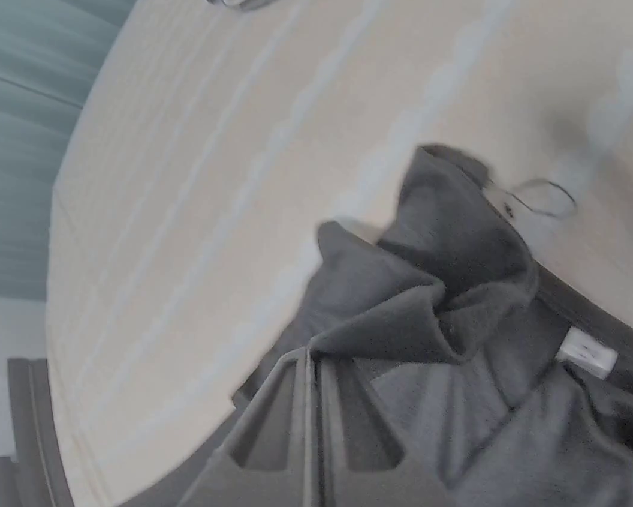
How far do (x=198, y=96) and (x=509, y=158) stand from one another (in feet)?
0.97

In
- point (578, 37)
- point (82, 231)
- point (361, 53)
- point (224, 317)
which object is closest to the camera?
point (578, 37)

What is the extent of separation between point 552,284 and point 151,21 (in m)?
0.77

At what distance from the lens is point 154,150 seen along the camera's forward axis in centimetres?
34.1

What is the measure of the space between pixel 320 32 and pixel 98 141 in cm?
64.8

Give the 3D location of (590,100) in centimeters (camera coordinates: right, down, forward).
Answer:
(11.7, -5.8, 9.5)

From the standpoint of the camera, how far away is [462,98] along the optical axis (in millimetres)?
130

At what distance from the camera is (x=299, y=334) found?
6.45 inches

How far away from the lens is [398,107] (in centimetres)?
15.1

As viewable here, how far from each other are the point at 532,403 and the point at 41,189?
196.7 cm

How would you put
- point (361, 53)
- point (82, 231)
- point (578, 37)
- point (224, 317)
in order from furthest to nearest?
point (82, 231) > point (224, 317) > point (361, 53) > point (578, 37)

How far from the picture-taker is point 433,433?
0.420 feet

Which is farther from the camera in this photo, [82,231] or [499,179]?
[82,231]

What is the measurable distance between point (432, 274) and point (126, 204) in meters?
0.41

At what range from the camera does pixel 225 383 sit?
221mm

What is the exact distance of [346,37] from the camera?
0.17m

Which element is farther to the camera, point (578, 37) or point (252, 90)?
point (252, 90)

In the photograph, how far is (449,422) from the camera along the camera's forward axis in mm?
124

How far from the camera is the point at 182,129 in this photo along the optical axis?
29.9 centimetres

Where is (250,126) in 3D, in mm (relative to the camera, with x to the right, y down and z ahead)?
(-52, -97, 226)

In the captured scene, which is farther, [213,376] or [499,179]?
[213,376]

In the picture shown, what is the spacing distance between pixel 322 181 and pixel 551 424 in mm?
163

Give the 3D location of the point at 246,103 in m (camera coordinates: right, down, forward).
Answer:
(-0.058, -0.121, 0.232)
